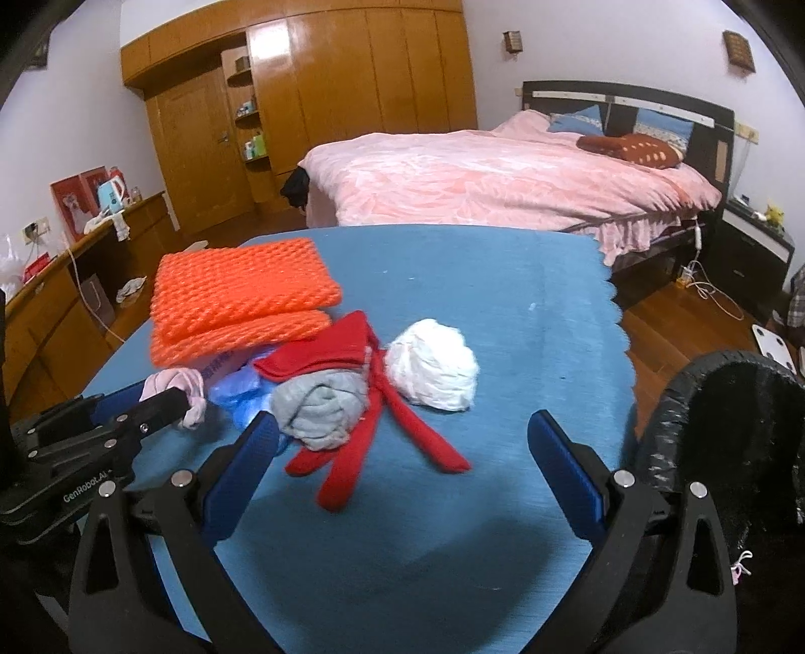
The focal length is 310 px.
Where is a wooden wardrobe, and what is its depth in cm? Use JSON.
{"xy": [312, 101], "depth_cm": 220.9}
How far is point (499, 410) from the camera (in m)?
0.182
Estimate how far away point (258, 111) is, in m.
2.102
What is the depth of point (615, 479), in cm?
6.2
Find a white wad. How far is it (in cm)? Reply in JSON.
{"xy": [435, 368], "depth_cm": 17.7}
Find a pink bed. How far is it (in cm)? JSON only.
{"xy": [503, 181], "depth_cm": 61.0}
